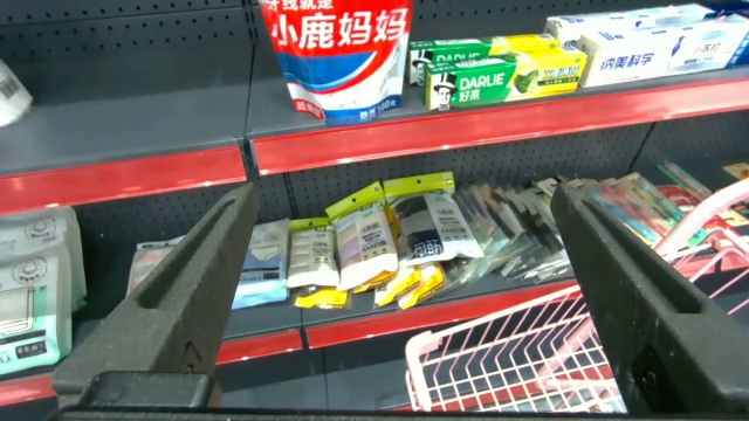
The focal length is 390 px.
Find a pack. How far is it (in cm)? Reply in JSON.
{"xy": [339, 39], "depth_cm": 37.4}
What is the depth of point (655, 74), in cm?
50.5
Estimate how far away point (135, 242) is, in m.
0.881
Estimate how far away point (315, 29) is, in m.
0.367
